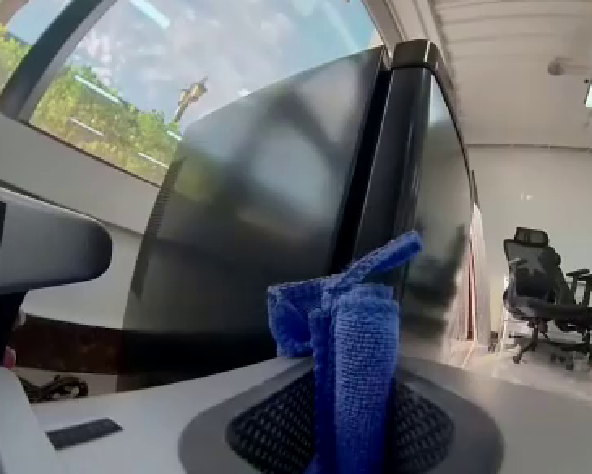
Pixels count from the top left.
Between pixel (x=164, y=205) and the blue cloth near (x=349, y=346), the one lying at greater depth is pixel (x=164, y=205).
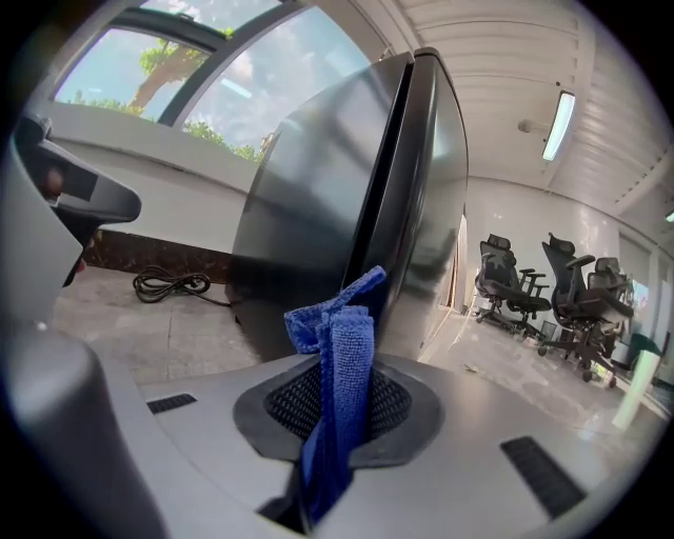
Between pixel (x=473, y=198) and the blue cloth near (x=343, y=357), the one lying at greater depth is pixel (x=473, y=198).
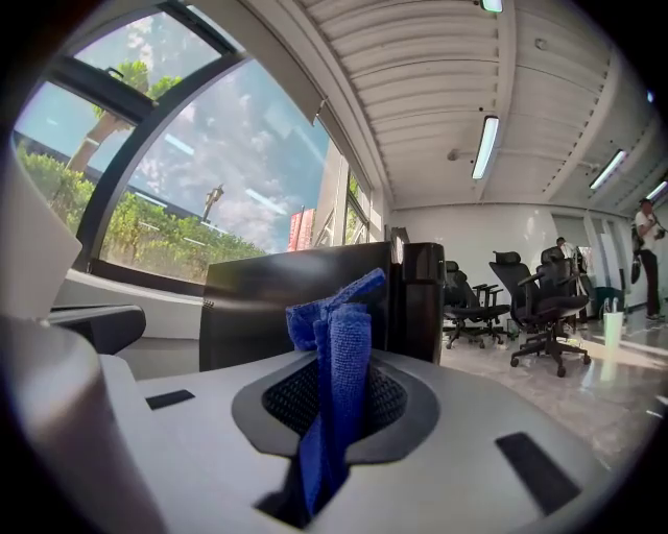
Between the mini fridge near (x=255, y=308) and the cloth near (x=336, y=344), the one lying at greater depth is the mini fridge.
